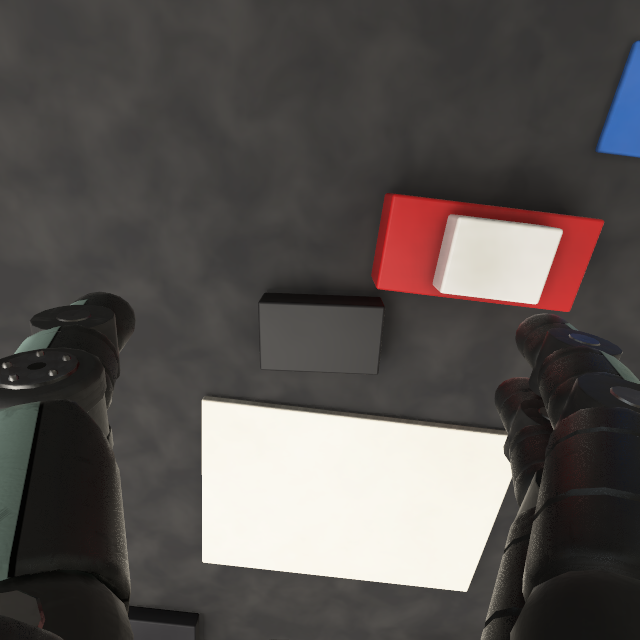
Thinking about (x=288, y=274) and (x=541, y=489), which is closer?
(x=541, y=489)

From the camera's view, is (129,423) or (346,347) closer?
(346,347)

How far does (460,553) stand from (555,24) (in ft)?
1.41

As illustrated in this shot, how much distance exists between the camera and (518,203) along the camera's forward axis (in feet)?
0.81

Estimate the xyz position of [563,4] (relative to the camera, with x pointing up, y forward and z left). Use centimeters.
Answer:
(18.3, 20.7, -14.1)

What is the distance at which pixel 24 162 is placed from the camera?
0.809 ft

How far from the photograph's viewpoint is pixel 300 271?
0.877ft

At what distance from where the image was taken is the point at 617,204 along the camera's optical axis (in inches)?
9.61

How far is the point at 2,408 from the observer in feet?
0.24

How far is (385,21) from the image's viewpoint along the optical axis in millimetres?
212

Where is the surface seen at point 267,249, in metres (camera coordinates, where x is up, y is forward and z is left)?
(0.052, 0.262, 0.039)

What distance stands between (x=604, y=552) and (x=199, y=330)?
0.907 feet

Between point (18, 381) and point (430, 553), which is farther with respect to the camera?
point (430, 553)

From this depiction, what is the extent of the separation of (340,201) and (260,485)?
0.26 metres

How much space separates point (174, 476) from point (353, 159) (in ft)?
1.05

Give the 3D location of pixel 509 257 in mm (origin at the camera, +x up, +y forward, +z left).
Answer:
(36, 205, -109)

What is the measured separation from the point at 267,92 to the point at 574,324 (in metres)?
0.28

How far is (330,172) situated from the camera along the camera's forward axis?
24.3 cm

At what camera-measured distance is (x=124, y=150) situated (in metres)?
0.24

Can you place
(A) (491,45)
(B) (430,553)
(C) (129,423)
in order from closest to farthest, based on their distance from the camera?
1. (A) (491,45)
2. (C) (129,423)
3. (B) (430,553)

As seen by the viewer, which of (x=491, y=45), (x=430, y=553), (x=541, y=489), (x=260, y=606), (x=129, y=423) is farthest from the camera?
(x=260, y=606)

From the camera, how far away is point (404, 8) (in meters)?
0.21

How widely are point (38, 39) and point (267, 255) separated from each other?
19.0 cm
